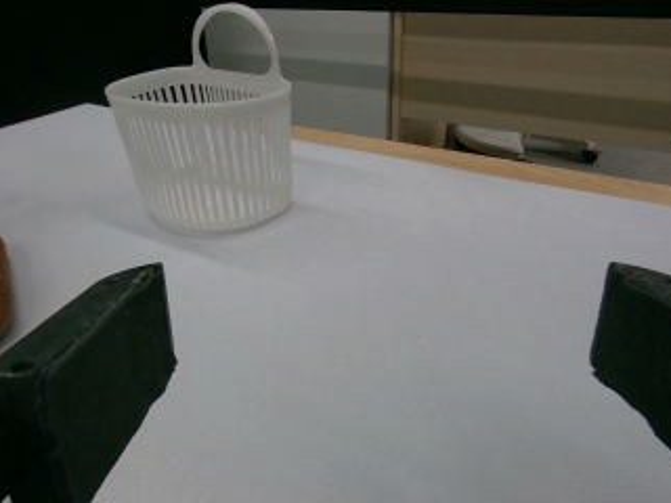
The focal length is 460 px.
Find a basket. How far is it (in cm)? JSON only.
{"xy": [202, 116], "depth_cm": 28.2}
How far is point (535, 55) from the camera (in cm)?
124.7
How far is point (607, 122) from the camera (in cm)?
125.4
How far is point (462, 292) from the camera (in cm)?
26.8
